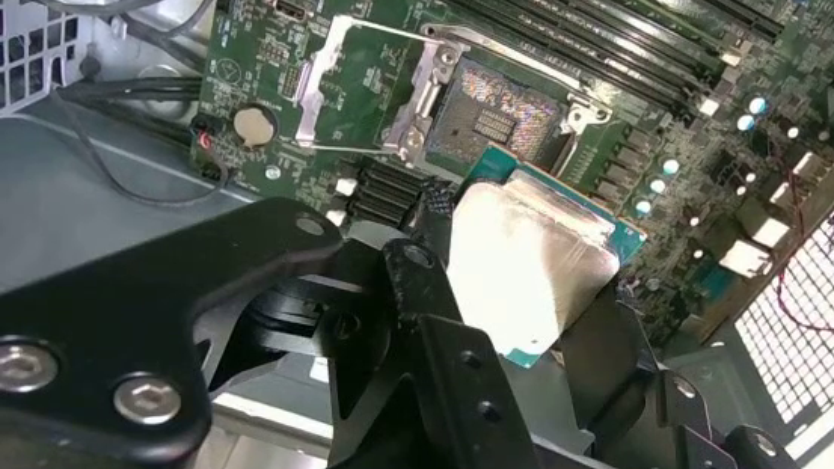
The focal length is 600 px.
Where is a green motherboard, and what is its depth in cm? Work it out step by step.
Location: (658, 71)
Opposite edges: (205, 141), (833, 141)
Apparent size = 833 − 205 = 628 px
Real size ≈ 32.7 cm
Depth = focal length × real size / apparent size = 600 × 32.7 / 628 = 31.2 cm
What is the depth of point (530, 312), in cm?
14.7
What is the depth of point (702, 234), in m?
0.340
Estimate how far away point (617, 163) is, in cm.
31.5
